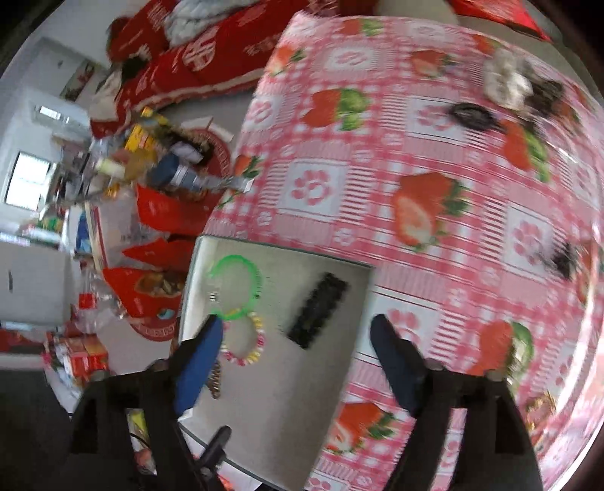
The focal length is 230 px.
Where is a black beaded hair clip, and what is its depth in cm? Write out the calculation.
Location: (330, 290)
Opposite edges: (305, 303), (328, 317)
Size in pixels = sqrt((328 - 305)^2 + (317 - 303)^2) = 27 px
Physical size: about 2.7 cm
Distance = focal length * physical size / size in pixels = 230 * 2.7 / 27 = 23.0 cm
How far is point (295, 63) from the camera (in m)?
0.299
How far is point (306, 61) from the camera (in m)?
0.291
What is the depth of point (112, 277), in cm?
41.8
